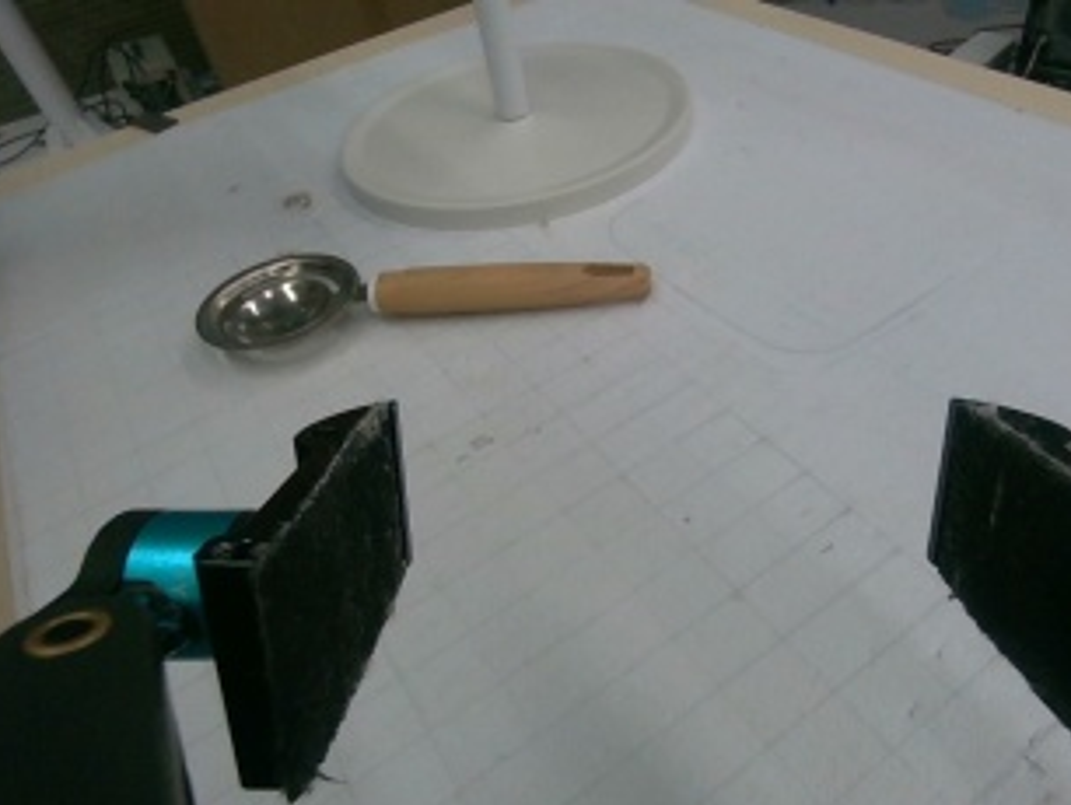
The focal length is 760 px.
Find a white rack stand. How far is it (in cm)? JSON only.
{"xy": [509, 106], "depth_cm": 43.9}
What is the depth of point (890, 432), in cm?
26.1
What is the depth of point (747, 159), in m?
0.402
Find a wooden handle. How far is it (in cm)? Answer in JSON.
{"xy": [428, 288], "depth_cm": 32.7}
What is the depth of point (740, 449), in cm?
26.5
